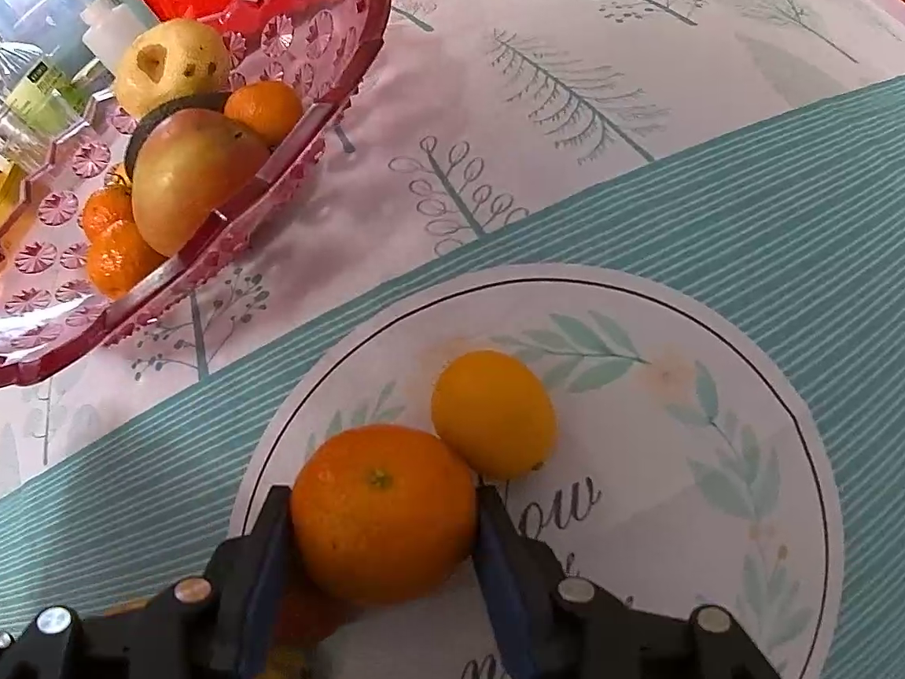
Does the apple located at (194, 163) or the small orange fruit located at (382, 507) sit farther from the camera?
the apple

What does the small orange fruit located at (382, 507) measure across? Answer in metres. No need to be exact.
0.04 meters

